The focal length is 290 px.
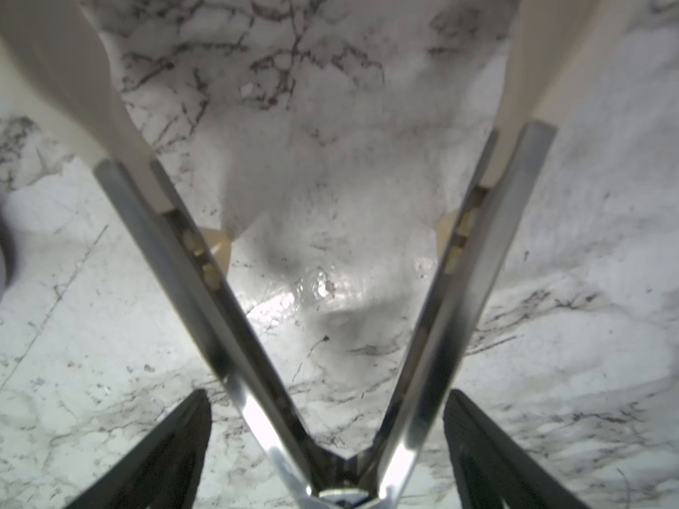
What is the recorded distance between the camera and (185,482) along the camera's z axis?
0.260ft

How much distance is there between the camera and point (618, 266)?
11.1cm

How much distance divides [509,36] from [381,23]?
0.119ft

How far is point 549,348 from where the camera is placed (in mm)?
128

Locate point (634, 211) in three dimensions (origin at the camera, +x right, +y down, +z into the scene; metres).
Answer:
(0.102, -0.014, 0.103)

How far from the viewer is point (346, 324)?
12.1 cm

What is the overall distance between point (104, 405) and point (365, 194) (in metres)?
0.162

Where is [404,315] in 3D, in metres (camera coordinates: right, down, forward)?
(0.026, 0.023, 0.120)

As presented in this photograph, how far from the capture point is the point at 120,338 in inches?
4.86

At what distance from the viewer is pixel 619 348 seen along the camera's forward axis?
12.8cm

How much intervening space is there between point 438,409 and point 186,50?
4.72 inches

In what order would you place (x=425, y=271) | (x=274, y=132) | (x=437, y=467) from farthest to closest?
(x=437, y=467), (x=425, y=271), (x=274, y=132)

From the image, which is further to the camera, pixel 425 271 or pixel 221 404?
pixel 221 404

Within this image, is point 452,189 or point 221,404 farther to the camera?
point 221,404

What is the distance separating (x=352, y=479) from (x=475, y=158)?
10.6 centimetres

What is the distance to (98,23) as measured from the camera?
7.6 centimetres

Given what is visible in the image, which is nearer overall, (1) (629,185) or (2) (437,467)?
(1) (629,185)

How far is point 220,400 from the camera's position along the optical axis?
0.459ft

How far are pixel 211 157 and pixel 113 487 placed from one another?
0.082m

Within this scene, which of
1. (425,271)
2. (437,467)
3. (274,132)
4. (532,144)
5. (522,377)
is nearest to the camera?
(532,144)

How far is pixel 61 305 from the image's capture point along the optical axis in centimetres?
11.6

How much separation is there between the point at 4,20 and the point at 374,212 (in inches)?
3.71

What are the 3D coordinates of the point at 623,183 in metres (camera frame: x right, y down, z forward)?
(0.095, -0.023, 0.098)
